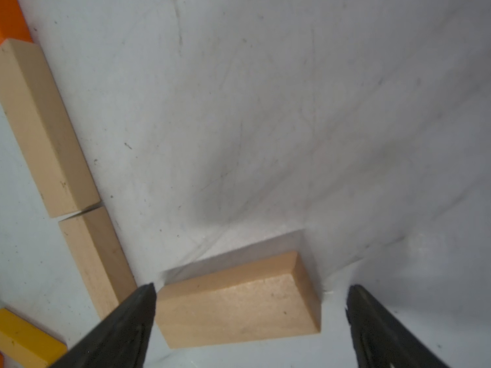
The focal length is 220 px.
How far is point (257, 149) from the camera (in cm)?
9.5
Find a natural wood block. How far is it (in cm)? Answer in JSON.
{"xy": [253, 301], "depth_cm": 9.8}
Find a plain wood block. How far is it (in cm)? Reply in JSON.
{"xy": [17, 68], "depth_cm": 11.0}
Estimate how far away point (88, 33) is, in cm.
10.9
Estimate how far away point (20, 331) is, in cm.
19.4
